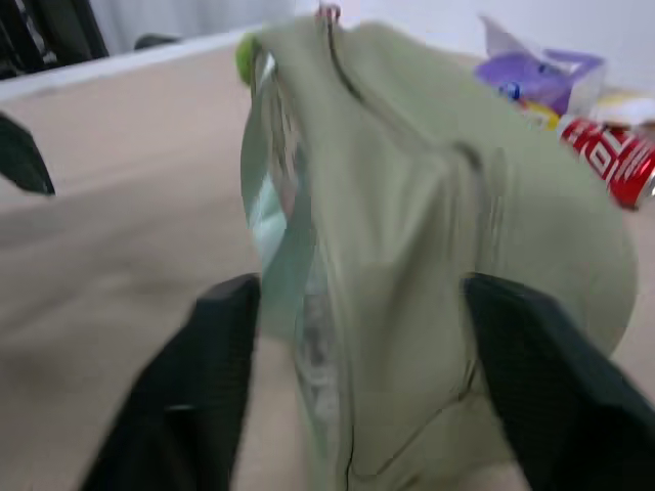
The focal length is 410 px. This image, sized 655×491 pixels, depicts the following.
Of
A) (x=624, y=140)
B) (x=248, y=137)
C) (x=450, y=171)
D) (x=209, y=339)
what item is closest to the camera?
(x=209, y=339)

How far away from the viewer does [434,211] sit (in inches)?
3.88

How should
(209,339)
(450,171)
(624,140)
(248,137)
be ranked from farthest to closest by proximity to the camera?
(624,140) → (248,137) → (450,171) → (209,339)

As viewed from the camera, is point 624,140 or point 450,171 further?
point 624,140

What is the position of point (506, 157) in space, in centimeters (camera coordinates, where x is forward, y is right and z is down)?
(11.0, 5.0, -2.4)

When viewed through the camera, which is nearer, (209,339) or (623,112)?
(209,339)

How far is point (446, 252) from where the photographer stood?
99 millimetres

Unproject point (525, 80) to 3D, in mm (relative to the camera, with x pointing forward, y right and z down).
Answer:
(399, 203, -165)

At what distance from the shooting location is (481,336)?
3.48 inches

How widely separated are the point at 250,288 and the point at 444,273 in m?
0.047

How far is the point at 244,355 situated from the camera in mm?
81

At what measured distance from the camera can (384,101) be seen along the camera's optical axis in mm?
141

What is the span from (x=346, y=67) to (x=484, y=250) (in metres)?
0.099

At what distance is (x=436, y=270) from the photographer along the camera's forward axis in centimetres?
9.9

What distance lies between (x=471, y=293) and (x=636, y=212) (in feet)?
1.166

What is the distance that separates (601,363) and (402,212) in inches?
1.98

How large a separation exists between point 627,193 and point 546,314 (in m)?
0.340

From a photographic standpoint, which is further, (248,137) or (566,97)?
(566,97)

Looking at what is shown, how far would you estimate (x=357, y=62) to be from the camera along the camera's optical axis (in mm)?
164

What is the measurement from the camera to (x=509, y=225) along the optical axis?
4.06 inches

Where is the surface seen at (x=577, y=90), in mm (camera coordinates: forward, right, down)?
(394, 252, -153)

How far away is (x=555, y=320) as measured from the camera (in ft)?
0.237
